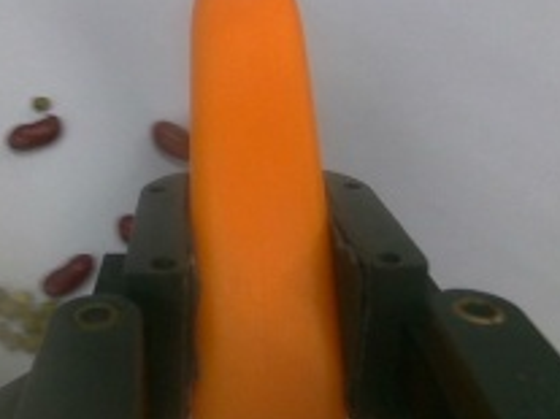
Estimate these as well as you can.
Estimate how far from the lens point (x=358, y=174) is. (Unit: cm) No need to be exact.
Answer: roughly 18 cm
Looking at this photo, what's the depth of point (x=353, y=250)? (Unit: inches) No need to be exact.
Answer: roughly 3 in
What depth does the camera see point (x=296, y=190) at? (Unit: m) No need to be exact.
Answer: roughly 0.09 m
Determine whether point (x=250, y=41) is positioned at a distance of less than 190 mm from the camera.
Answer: yes
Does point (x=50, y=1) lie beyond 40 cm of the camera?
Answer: no
